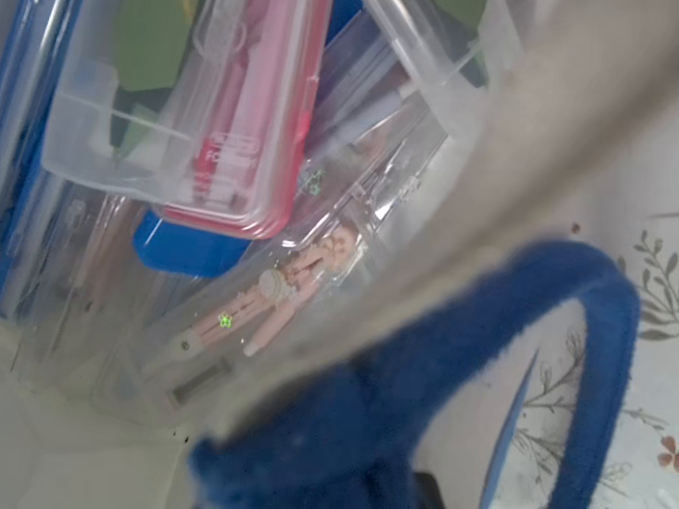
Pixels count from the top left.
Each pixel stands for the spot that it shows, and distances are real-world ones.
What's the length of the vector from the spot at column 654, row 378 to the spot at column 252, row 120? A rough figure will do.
about 18 centimeters
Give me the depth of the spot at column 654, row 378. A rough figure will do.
about 20 centimeters
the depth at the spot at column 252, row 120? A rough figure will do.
about 17 centimeters
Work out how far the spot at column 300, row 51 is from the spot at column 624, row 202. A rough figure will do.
about 14 centimeters
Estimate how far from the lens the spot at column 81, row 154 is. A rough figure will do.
about 18 centimeters
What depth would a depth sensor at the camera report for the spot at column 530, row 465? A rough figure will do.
about 23 centimeters
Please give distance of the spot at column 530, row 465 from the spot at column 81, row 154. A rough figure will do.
about 21 centimeters
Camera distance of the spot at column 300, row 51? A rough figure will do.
about 17 centimeters
